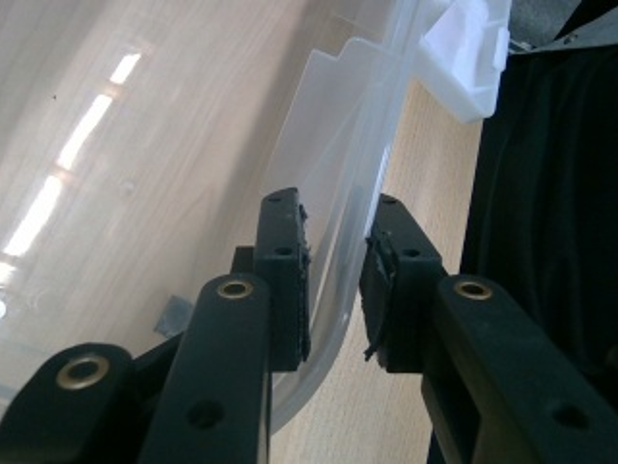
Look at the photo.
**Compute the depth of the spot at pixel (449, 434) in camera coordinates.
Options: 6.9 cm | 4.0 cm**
6.9 cm

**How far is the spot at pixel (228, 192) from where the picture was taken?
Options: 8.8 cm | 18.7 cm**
18.7 cm

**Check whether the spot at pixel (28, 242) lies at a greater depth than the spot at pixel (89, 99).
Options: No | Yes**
No

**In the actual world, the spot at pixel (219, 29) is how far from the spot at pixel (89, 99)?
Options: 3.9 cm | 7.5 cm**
7.5 cm

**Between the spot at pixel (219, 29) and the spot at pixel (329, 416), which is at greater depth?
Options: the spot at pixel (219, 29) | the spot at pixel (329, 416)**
the spot at pixel (219, 29)

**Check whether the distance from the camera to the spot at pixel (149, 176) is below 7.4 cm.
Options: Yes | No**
No

